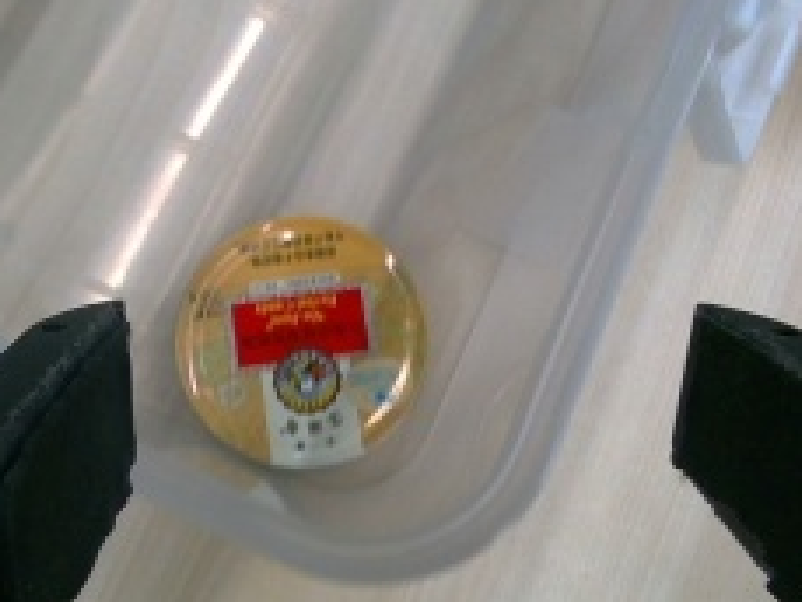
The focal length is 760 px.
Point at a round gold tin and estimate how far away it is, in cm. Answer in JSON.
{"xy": [299, 344], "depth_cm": 20.9}
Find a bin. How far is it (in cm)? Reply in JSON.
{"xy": [649, 145], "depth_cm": 25.2}
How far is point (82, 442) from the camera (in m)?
0.081
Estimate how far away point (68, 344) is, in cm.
8.3
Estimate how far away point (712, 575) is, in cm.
22.8
